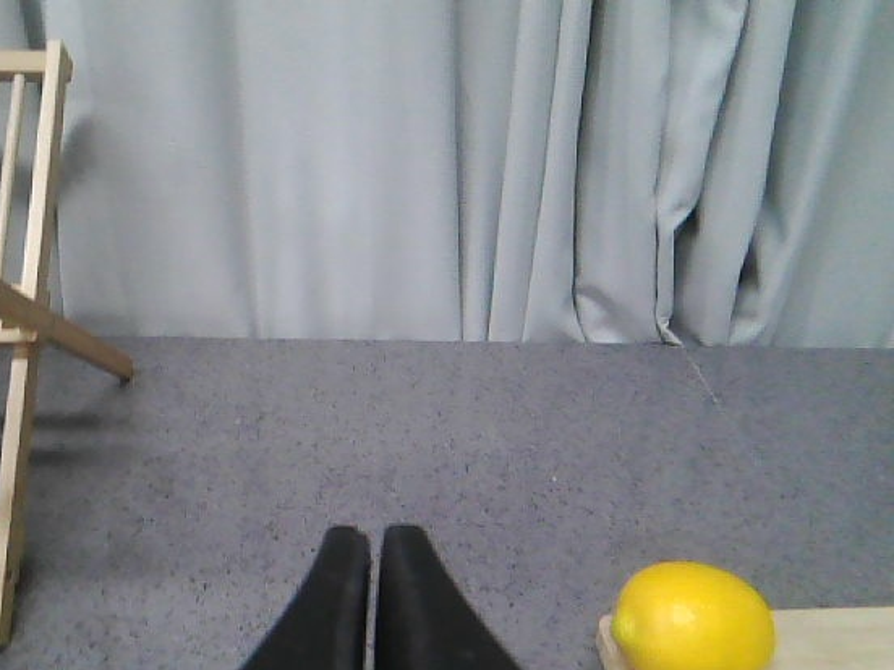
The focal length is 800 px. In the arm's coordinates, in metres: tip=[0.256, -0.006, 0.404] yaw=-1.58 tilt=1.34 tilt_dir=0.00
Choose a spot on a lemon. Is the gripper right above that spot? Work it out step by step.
Lemon: at (693, 630)
Spot straight below the gripper: below the image
Gap right in the image ≈ 0.158 m
Gap up in the image ≈ 0.175 m
Image right, in the arm's axes = (cos(yaw), sin(yaw)) = (cos(-1.58), sin(-1.58)) = (-0.009, -1.000)
Image up, in the arm's axes = (-sin(yaw), cos(yaw)) = (1.000, -0.009)
Move = gap right × image right + gap up × image up = 0.158 × (-0.009, -1.000) + 0.175 × (1.000, -0.009) = (0.174, -0.160) m
Target = tip + move = (0.256, -0.006) + (0.174, -0.160) = (0.430, -0.166) m
Distance to move = √(0.174² + (-0.160)²) = 0.236 m
Lined up (within 0.02 m)? 0.236 ≥ 0.02, so no
